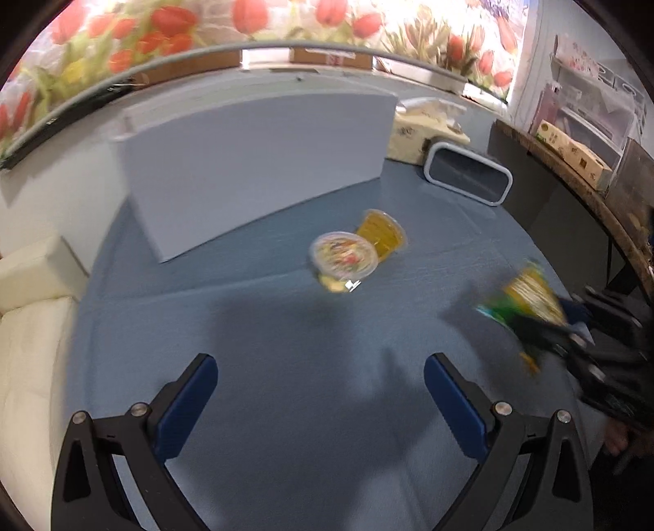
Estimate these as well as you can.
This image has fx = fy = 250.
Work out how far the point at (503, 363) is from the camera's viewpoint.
About 160 millimetres.

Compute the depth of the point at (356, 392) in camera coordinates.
Maybe 144 millimetres.

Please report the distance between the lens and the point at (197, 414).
81 millimetres or so.

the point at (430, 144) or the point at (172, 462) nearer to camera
The point at (172, 462) is closer.

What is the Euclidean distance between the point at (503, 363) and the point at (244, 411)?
Roughly 198 millimetres in a straight line.

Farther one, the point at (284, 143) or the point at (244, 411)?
The point at (284, 143), I'd say.

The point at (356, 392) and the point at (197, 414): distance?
Around 96 millimetres.

